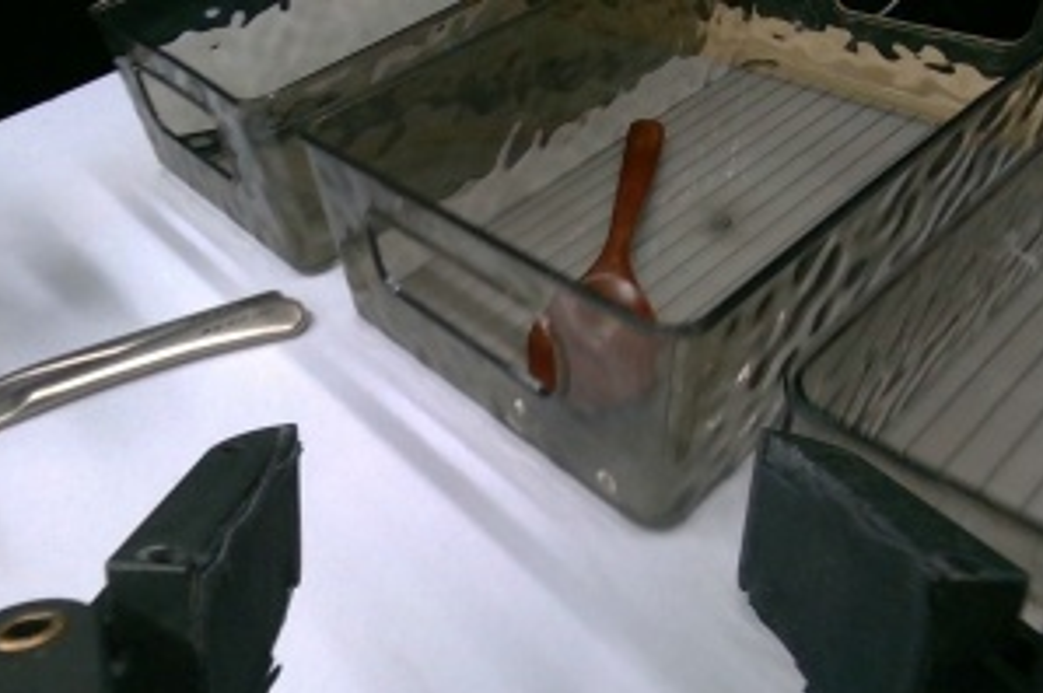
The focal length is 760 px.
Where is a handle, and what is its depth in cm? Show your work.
Position in the image: (264, 320)
Edge pixels: (11, 397), (302, 306)
Apparent size = √((302 − 11)² + (397 − 306)²) = 305 px
Real size ≈ 11.3 cm
Distance from the camera = focal length × real size / apparent size = 760 × 11.3 / 305 = 28.2 cm
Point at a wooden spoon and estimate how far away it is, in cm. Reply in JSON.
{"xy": [589, 358], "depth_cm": 18.4}
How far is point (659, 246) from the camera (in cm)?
29.1
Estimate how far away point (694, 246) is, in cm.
28.8
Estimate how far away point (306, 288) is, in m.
0.306
